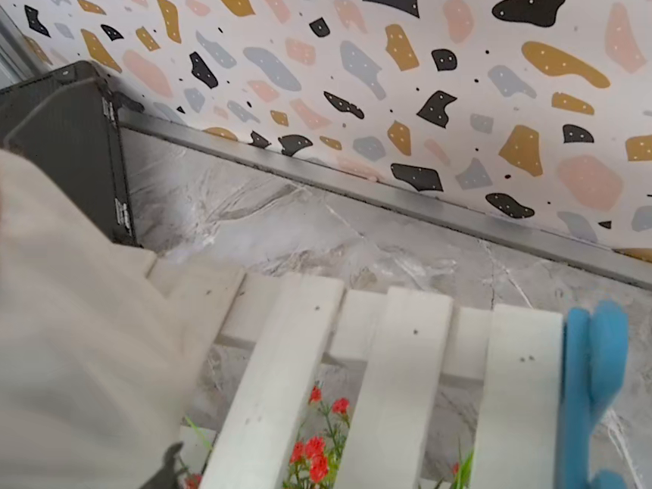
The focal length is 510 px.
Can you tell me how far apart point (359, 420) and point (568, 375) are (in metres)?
0.053

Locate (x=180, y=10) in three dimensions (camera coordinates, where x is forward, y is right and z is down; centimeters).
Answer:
(51.3, -13.4, -21.2)

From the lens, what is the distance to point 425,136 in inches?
18.52

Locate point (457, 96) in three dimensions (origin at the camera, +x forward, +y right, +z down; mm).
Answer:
(414, 114, -118)

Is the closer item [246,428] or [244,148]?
[246,428]

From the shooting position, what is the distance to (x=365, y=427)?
130 mm

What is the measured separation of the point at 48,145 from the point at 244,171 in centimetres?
19.3

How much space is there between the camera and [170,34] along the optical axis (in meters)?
0.548

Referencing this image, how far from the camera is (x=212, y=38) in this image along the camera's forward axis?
521mm

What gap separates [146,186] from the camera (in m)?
0.609

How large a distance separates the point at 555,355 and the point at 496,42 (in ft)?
0.960

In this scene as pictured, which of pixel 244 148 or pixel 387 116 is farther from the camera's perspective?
pixel 244 148

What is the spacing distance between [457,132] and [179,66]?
319 mm

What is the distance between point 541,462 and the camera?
0.376ft

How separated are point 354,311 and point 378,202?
0.384 m

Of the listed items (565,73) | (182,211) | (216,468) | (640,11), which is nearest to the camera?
(216,468)

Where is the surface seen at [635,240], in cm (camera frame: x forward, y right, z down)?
(42.5, 28.6, -0.3)

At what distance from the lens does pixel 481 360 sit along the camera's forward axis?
5.16 inches

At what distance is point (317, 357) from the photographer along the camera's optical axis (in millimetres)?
142

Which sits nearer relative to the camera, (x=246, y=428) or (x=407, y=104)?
(x=246, y=428)

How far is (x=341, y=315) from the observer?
0.150 metres

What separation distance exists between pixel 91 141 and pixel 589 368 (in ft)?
1.839

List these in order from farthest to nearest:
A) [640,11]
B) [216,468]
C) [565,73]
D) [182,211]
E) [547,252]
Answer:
[182,211], [547,252], [565,73], [640,11], [216,468]
